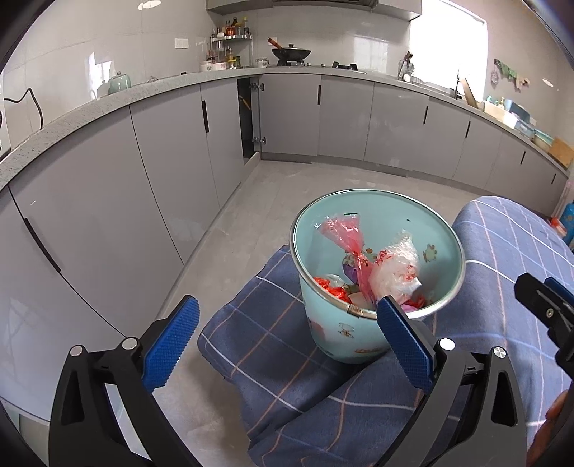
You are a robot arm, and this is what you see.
<question>Tell me which of point 399,74 and point 387,288 sits nearer to the lens.</question>
<answer>point 387,288</answer>
<question>Please determine how far apart point 182,100 and point 359,154 are.</question>
<answer>about 1.366 meters</answer>
<question>Which one is closer to the lens, point 400,391 or point 253,111, in this image?</question>
<answer>point 400,391</answer>
<question>Measured from the camera, is point 359,154 farther than point 385,388? True or false?</question>
<answer>true</answer>
<question>From the camera, how far is point 182,100?</question>
<answer>about 0.620 meters</answer>
<question>Straight-line distance, point 399,74 to point 387,288?</question>
<answer>about 2.193 meters</answer>
<question>Find the real distance, not the image one, between point 253,111 and point 400,391.</question>
<answer>about 1.774 meters</answer>
